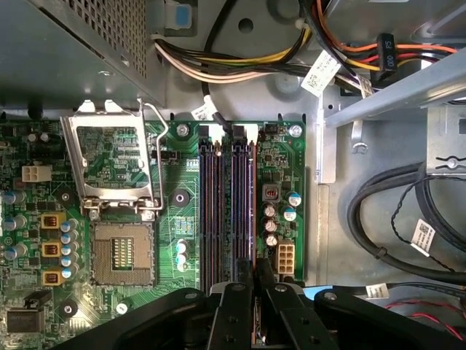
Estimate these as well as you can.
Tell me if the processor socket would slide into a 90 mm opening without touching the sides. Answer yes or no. Yes
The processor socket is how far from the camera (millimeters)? 187
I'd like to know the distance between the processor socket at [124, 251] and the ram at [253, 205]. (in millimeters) 90
